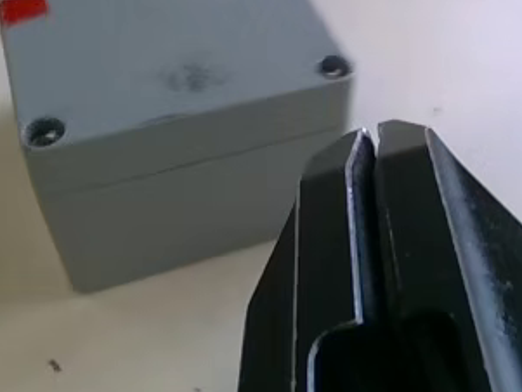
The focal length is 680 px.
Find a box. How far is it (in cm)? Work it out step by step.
Position in the image: (181, 78)
Opposite edges: (16, 118), (342, 53)
Size in pixels = sqrt((342 - 16)^2 + (118 - 53)^2) = 332 px
Real size: about 6.3 cm
Depth = focal length * real size / size in pixels = 680 * 6.3 / 332 = 12.9 cm
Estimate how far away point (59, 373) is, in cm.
14.3
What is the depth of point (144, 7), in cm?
14.7
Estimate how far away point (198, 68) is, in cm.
13.5
